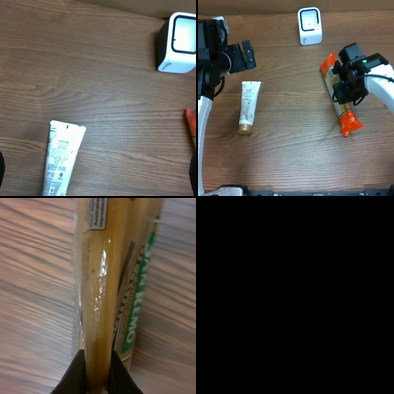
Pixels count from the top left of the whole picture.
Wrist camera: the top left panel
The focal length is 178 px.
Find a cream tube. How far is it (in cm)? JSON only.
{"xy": [62, 158], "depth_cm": 34.6}
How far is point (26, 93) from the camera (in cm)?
39.7
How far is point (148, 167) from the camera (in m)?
0.394
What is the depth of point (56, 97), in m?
0.404
